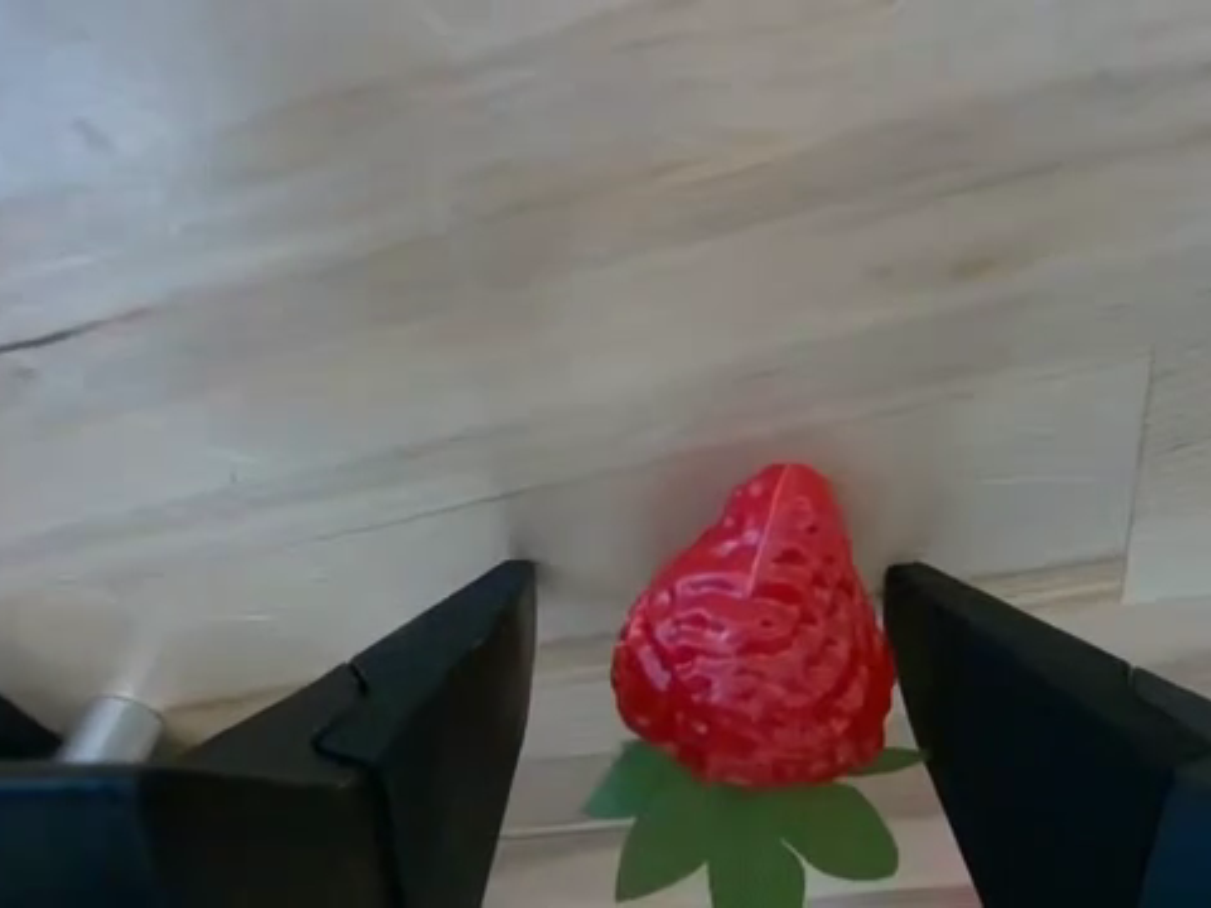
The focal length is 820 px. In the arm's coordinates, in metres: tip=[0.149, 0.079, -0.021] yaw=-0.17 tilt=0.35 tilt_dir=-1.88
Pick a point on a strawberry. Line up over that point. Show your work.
Strawberry: pixel (753, 639)
Going straight down, the gripper lands at: (732, 604)
Gap right in the image ≈ 0.002 m
Gap up in the image ≈ 0.013 m, ignoring height (the point only appears below the landing spot because of the viewpoint)
Image right, in the arm's axes = (cos(yaw), sin(yaw)) = (cos(-0.17), sin(-0.17)) = (0.986, -0.169)
Image up, in the arm's axes = (-sin(yaw), cos(yaw)) = (0.169, 0.986)
Move = gap right · image right + gap up · image up = 0.002 · (0.986, -0.169) + 0.013 · (0.169, 0.986) = (0.004, 0.012) m
New position = tip + move = (0.149, 0.079) + (0.004, 0.012) = (0.153, 0.091) m
Distance to move = √(0.004² + 0.012²) = 0.013 m
Lined up before moving (within 0.02 m)? 0.013 < 0.02, so yes
